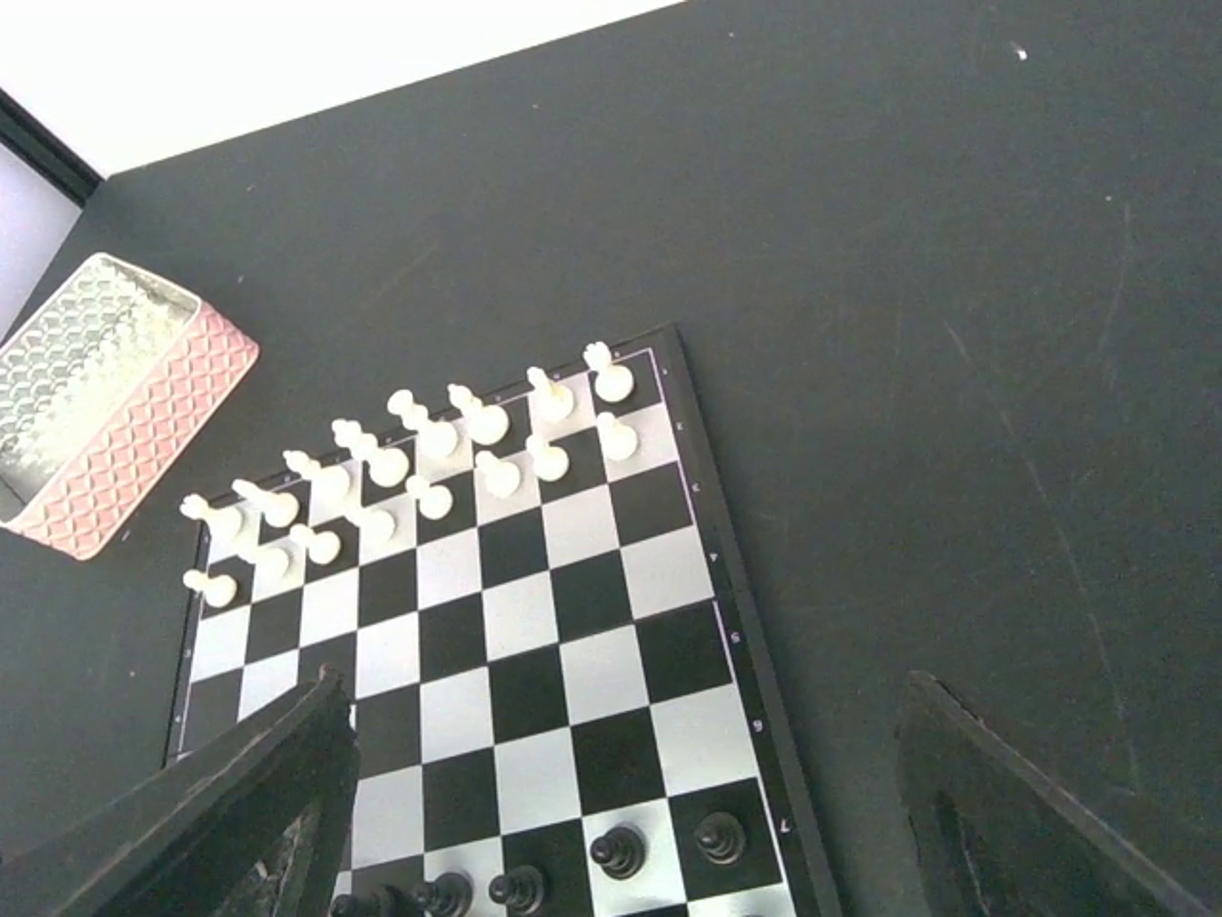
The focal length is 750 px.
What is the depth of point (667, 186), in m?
0.43
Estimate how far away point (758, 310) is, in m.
0.36
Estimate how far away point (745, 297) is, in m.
0.37
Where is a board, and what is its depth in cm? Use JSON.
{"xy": [548, 650], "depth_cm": 29.4}
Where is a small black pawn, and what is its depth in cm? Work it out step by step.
Pixel: (520, 889)
Endpoints: (489, 891), (545, 891)
Span in pixels = 545 - 489 = 56 px
True span ≈ 1.8 cm
Distance = focal length · true span / span in pixels = 750 · 1.8 / 56 = 24.1 cm
